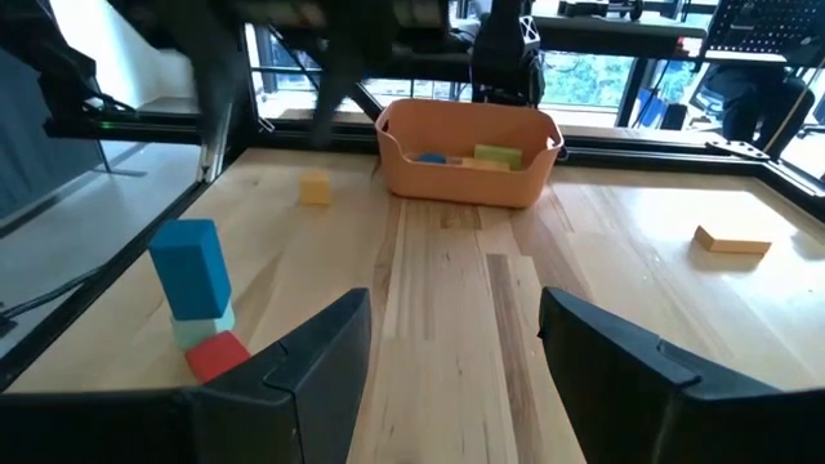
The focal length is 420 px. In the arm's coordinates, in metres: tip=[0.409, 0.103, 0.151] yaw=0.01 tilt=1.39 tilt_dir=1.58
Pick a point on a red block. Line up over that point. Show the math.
Red block: pixel (219, 353)
Spot straight below the gripper: below the picture
Offset right in the picture ≈ -0.137 m
Offset up in the picture ≈ 0.106 m
Picture right, in the arm's axes = (cos(yaw), sin(yaw)) = (cos(0.01), sin(0.01)) = (1.000, 0.010)
Picture up, in the arm's axes = (-sin(yaw), cos(yaw)) = (-0.010, 1.000)
Move = offset right × picture right + offset up × picture up = -0.137 × (1.000, 0.010) + 0.106 × (-0.010, 1.000) = (-0.138, 0.105) m
Target = tip + move = (0.409, 0.103) + (-0.138, 0.105) = (0.271, 0.208) m
Distance to move = √((-0.138)² + 0.105²) = 0.173 m
Already lined up (within 0.02 m)? 0.173 ≥ 0.02, so no
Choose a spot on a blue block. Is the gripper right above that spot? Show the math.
Blue block: pixel (184, 245)
Spot straight below the gripper: below the picture
Offset right in the picture ≈ -0.147 m
Offset up in the picture ≈ 0.119 m
Picture right, in the arm's axes = (cos(yaw), sin(yaw)) = (cos(0.01), sin(0.01)) = (1.000, 0.010)
Picture up, in the arm's axes = (-sin(yaw), cos(yaw)) = (-0.010, 1.000)
Move = offset right × picture right + offset up × picture up = -0.147 × (1.000, 0.010) + 0.119 × (-0.010, 1.000) = (-0.148, 0.118) m
Target = tip + move = (0.409, 0.103) + (-0.148, 0.118) = (0.261, 0.221) m
Distance to move = √((-0.148)² + 0.118²) = 0.189 m
Lined up (within 0.02 m)? 0.189 ≥ 0.02, so no
